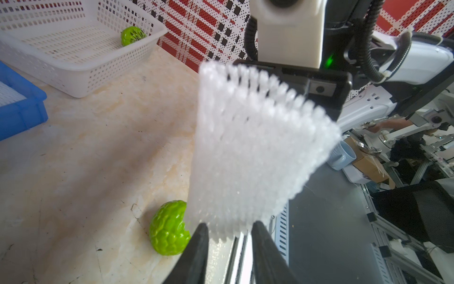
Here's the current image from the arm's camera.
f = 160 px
(1) How far do the arm's fingertips sit from the bare custard apple @ (169,227), in centimeters? No need to be exact. Answer in JSON.
Solution: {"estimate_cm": 18}
